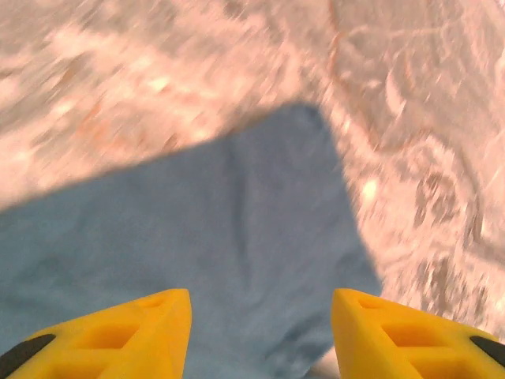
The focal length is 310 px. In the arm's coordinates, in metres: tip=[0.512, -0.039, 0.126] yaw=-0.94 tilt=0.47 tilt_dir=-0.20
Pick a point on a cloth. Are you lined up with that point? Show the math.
Cloth: at (241, 220)
Spot straight below the gripper: (200, 224)
Gap right in the picture ≈ 0.026 m
Gap up in the picture ≈ 0.000 m
Picture right, in the arm's axes = (cos(yaw), sin(yaw)) = (cos(-0.94), sin(-0.94)) = (0.590, -0.808)
Picture up, in the arm's axes = (-sin(yaw), cos(yaw)) = (0.808, 0.590)
Move = gap right × picture right + gap up × picture up = 0.026 × (0.590, -0.808) + 0.000 × (0.808, 0.590) = (0.015, -0.021) m
Goal = tip + move = (0.512, -0.039) + (0.015, -0.021) = (0.527, -0.060) m
Distance to move = √(0.015² + (-0.021)²) = 0.026 m
Lined up (within 0.02 m)? 0.026 ≥ 0.02, so no
